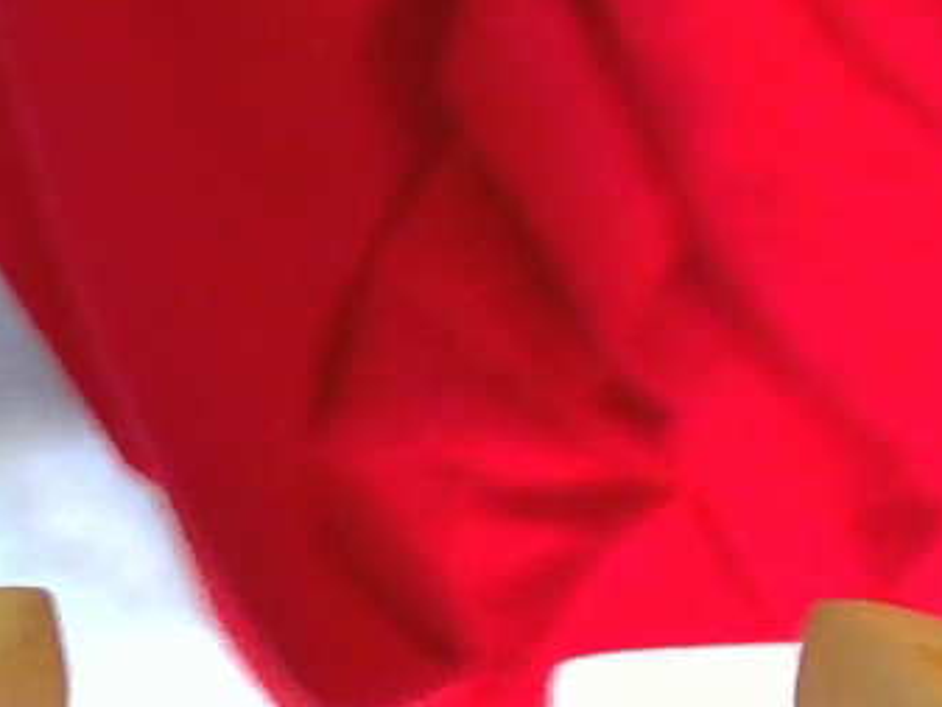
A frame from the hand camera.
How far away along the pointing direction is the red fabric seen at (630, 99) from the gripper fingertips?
Approximately 3 in.
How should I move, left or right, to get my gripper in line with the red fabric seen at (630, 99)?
Going by the photo, right.
